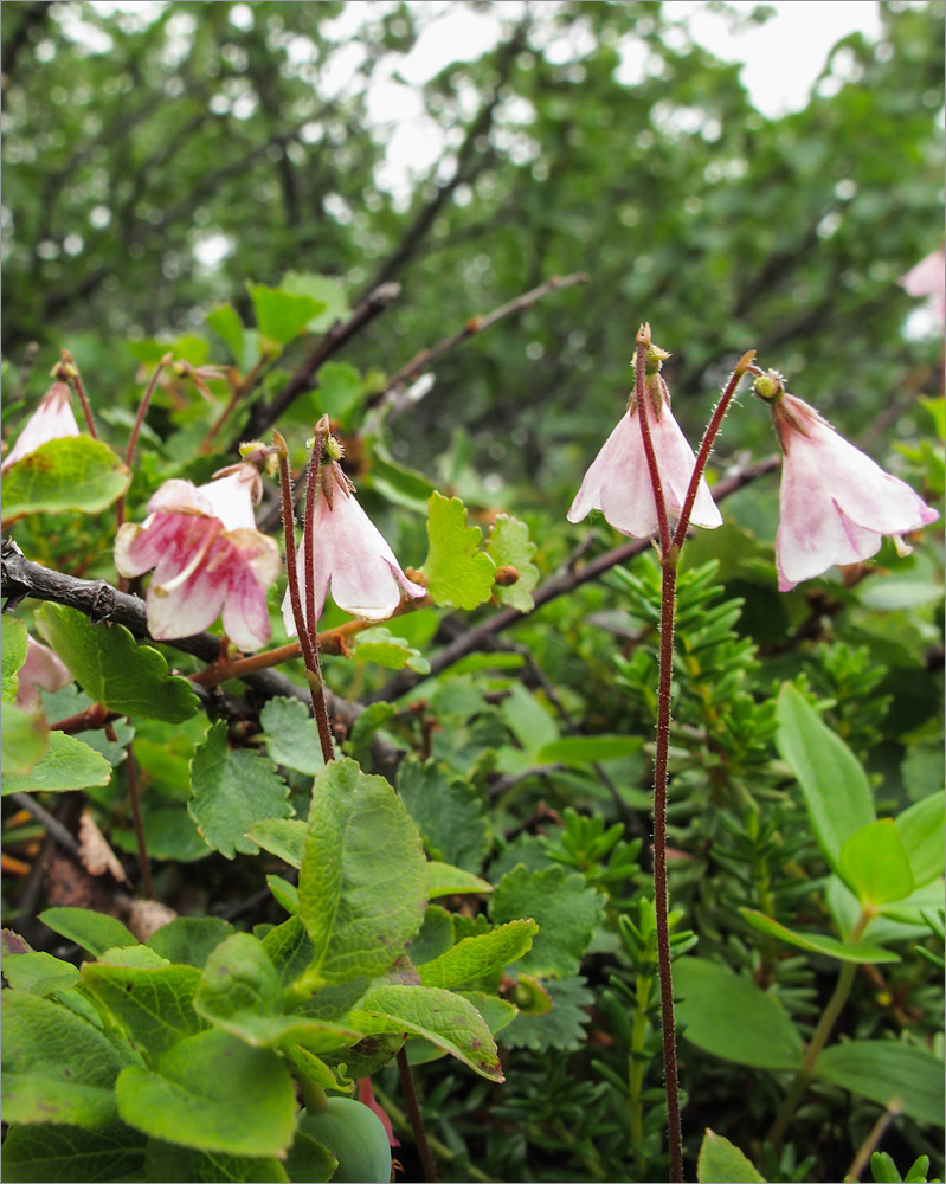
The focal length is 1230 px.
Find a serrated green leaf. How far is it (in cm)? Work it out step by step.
Pixel: (355, 875)
Edges: (353, 761), (360, 972)
Size in the image = √((360 − 353)² + (972 − 761)²) = 211 px
Physical size ≈ 1.2 cm
Depth = focal length × physical size / size in the image = 1230 × 1.2 / 211 = 7.0 cm
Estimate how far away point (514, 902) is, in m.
0.096
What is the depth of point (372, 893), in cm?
7.2
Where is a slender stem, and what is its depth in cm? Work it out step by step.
Pixel: (309, 597)
Edges: (316, 429), (326, 763)
Size in the image = √((326 − 316)² + (763 − 429)²) = 334 px
Physical size ≈ 2.2 cm
Depth = focal length × physical size / size in the image = 1230 × 2.2 / 334 = 8.1 cm
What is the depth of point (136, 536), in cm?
8.6
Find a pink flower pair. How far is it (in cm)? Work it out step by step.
Pixel: (810, 488)
Edges: (593, 467), (938, 516)
Size in the image = √((938 − 593)² + (516 − 467)²) = 348 px
Physical size ≈ 2.5 cm
Depth = focal length × physical size / size in the image = 1230 × 2.5 / 348 = 8.8 cm
